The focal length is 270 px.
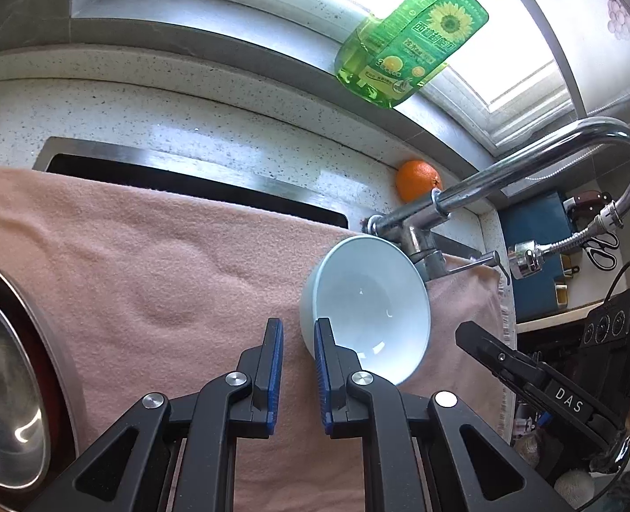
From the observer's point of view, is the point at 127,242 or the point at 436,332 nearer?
the point at 127,242

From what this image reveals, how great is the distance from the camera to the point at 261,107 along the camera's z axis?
0.289 m

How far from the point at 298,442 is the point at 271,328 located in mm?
135

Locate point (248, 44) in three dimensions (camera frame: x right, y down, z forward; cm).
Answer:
(-6.6, -22.2, 21.7)

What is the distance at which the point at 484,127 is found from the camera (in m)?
0.476

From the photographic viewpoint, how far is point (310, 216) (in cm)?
29.2

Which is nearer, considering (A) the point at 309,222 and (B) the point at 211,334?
(B) the point at 211,334

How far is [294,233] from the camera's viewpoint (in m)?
0.233

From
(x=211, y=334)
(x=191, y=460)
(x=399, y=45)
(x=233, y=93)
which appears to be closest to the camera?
(x=191, y=460)

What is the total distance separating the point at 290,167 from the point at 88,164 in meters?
0.221

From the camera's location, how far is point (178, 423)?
0.198 feet

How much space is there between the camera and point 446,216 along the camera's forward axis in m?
0.254

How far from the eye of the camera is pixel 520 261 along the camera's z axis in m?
0.302

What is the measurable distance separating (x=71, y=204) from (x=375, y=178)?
0.362 meters

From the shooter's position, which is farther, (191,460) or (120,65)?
(120,65)

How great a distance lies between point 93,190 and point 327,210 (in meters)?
0.238

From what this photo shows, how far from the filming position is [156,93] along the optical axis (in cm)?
23.6

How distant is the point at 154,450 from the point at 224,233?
172mm

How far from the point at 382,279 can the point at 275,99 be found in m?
0.234

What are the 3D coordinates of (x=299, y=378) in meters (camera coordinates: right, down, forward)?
(-0.011, 0.095, 0.196)

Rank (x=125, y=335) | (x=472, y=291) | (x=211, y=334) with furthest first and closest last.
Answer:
(x=472, y=291) > (x=211, y=334) > (x=125, y=335)

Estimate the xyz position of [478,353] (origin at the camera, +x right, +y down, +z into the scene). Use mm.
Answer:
(112, 65, 153)

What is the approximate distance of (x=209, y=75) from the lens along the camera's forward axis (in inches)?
9.29
